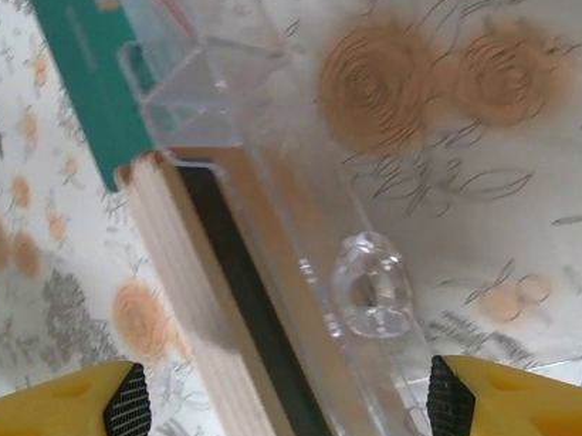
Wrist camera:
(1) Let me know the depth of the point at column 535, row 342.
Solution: 168 mm.
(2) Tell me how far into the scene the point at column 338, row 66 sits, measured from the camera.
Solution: 185 mm.
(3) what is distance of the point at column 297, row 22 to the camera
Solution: 191 mm.
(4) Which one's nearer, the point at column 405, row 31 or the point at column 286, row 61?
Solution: The point at column 405, row 31.
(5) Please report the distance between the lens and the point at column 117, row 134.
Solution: 185 mm.
